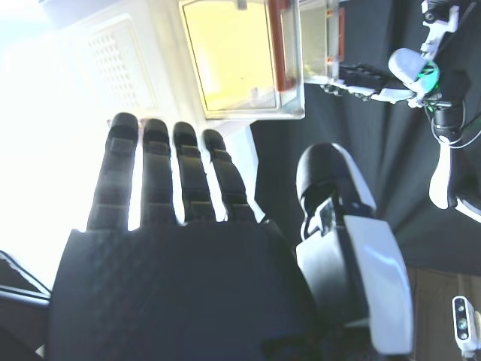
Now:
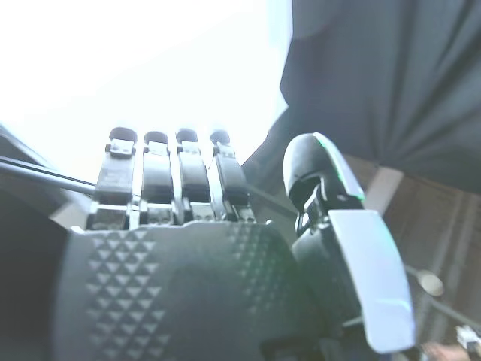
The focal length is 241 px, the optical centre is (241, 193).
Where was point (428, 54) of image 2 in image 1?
[368, 163]
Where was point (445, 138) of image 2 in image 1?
[409, 225]
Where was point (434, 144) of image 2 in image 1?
[402, 232]
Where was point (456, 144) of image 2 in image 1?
[421, 229]
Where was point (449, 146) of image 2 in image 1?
[416, 232]
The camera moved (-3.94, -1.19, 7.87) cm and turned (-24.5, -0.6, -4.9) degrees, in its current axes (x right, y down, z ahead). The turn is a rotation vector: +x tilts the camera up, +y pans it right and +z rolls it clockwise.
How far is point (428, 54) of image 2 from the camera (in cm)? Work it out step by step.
Match in image 1: (368, 163)
Lens distortion: too large to triangulate
Depth ≈ 57.7 cm
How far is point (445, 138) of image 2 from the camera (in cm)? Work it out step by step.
Match in image 1: (409, 225)
Lens distortion: too large to triangulate
Depth ≈ 73.6 cm
